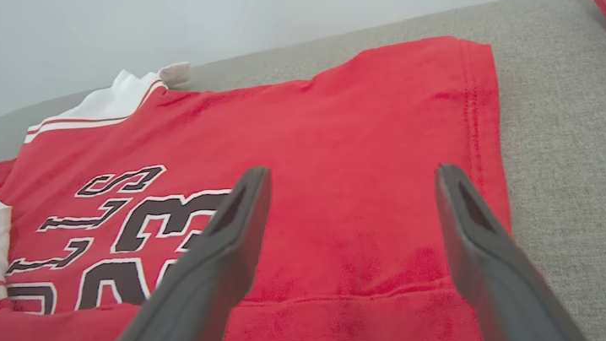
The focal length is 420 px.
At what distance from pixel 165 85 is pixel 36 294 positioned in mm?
199

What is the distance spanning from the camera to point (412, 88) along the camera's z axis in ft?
0.815

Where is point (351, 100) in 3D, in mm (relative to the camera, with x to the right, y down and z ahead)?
(32, -47, 275)

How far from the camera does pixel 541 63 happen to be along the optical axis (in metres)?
0.246

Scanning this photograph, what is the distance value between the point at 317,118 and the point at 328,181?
0.213ft

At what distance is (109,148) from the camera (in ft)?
1.131

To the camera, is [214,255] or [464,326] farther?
[464,326]

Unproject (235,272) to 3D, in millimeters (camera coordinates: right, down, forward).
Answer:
(-14, 21, 88)

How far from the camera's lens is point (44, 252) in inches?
10.96

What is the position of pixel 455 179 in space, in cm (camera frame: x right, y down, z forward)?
(3.8, 0.2, 9.9)

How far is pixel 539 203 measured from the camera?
0.173 metres

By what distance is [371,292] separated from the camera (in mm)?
170

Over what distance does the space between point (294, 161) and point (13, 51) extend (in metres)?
0.745

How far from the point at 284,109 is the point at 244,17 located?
0.368 metres

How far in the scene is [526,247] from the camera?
0.529ft

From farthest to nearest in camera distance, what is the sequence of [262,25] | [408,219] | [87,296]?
[262,25]
[87,296]
[408,219]

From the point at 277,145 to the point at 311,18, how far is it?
378 millimetres

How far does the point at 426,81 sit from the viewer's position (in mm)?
245

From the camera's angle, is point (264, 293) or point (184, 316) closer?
point (184, 316)

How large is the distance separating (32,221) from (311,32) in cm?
42.4

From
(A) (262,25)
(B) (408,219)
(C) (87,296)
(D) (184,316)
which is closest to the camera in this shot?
(D) (184,316)

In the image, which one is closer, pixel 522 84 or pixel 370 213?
pixel 370 213

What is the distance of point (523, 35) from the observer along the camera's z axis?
0.286 meters
